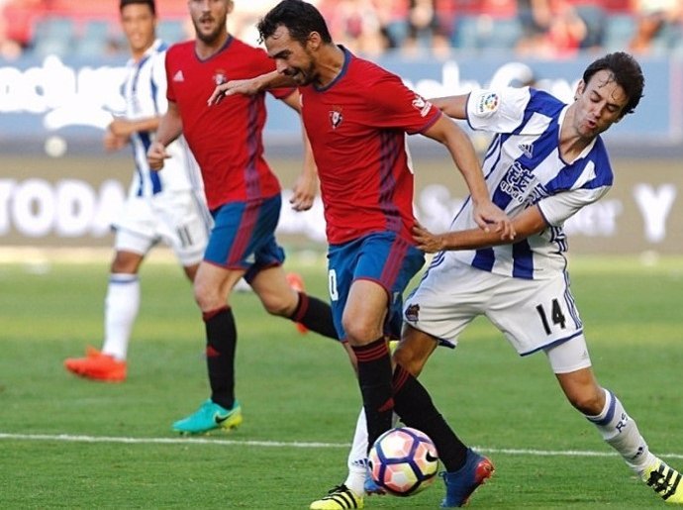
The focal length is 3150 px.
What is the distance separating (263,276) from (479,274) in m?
4.87

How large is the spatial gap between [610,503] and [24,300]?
20.6 meters

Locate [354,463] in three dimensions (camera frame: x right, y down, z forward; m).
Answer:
(0.06, 0.88, 13.24)

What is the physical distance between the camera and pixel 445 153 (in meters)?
42.4

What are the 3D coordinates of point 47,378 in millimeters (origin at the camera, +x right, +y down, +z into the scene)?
(-2083, 875, 22281)

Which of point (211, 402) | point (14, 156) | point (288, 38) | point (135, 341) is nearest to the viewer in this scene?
point (288, 38)

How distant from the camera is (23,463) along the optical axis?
50.3 feet

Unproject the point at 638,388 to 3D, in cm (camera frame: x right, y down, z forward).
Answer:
(199, 89, 2108)

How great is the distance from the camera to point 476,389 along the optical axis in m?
21.2

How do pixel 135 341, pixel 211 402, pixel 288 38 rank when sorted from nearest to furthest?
pixel 288 38, pixel 211 402, pixel 135 341

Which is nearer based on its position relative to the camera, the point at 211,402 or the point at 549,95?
the point at 549,95

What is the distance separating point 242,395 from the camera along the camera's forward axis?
2084 cm

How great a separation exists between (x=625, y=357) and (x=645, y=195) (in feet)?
56.8

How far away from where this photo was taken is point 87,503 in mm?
13242

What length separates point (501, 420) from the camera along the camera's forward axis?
1847 cm

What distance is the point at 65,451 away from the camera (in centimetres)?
1617

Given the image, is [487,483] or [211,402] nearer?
[487,483]

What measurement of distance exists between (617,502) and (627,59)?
1.90m

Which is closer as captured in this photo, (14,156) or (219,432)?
(219,432)

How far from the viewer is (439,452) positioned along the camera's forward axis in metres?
13.3

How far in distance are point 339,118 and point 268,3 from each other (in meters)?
42.1

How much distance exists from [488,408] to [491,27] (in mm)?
34550

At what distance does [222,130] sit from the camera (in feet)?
58.7
